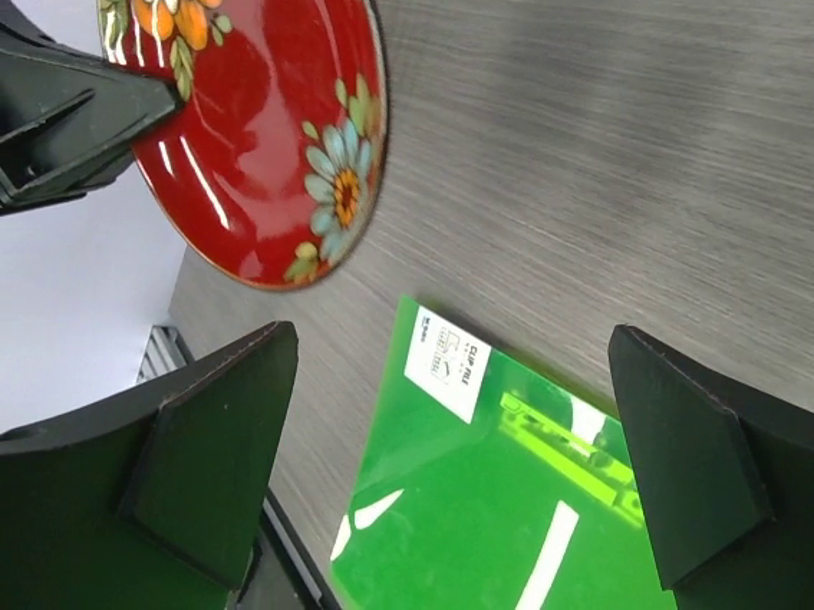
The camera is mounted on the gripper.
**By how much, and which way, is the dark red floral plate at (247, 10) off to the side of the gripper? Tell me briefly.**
I'd say 7.1 centimetres left.

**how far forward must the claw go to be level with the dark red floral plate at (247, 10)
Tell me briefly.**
10.7 centimetres forward.

